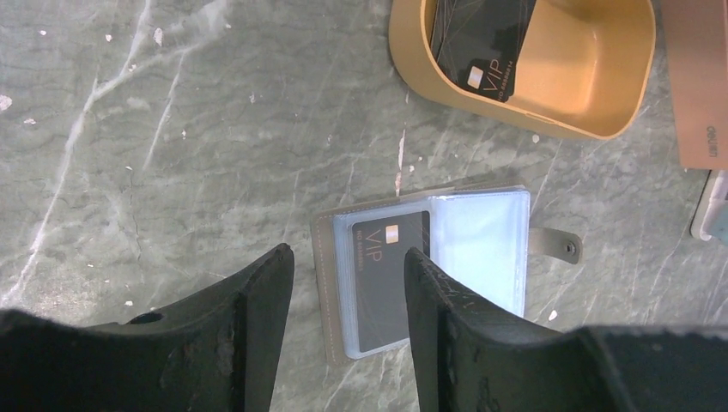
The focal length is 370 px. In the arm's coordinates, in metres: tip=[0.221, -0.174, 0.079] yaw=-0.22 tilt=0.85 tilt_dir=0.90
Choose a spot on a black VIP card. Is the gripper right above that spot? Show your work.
Black VIP card: at (385, 236)
Spot straight below the gripper: (295, 220)
Error right in the image ≈ 0.052 m
Error up in the image ≈ -0.011 m
Image right, in the arm's axes = (cos(yaw), sin(yaw)) = (cos(-0.22), sin(-0.22)) = (0.976, -0.218)
Image up, in the arm's axes = (-sin(yaw), cos(yaw)) = (0.218, 0.976)
Move = error right * image right + error up * image up = 0.052 * (0.976, -0.218) + (-0.011) * (0.218, 0.976) = (0.048, -0.022) m
Goal = tip + move = (0.221, -0.174) + (0.048, -0.022) = (0.269, -0.196) m
Distance to move = sqrt(0.048^2 + (-0.022)^2) = 0.053 m
Lined up (within 0.02 m)? 0.053 >= 0.02, so no
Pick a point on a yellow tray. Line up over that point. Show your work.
Yellow tray: at (585, 60)
Spot straight below the gripper: (295, 220)
Error right in the image ≈ 0.225 m
Error up in the image ≈ 0.113 m
Image right, in the arm's axes = (cos(yaw), sin(yaw)) = (cos(-0.22), sin(-0.22)) = (0.976, -0.218)
Image up, in the arm's axes = (-sin(yaw), cos(yaw)) = (0.218, 0.976)
Move = error right * image right + error up * image up = 0.225 * (0.976, -0.218) + 0.113 * (0.218, 0.976) = (0.244, 0.061) m
Goal = tip + move = (0.221, -0.174) + (0.244, 0.061) = (0.465, -0.113) m
Distance to move = sqrt(0.244^2 + 0.061^2) = 0.252 m
Lined up before moving (within 0.02 m)? 0.252 >= 0.02, so no
